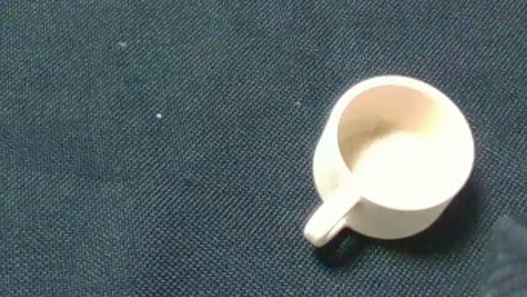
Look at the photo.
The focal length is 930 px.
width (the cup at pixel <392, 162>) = 5.6 centimeters
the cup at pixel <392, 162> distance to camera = 37.5 centimeters
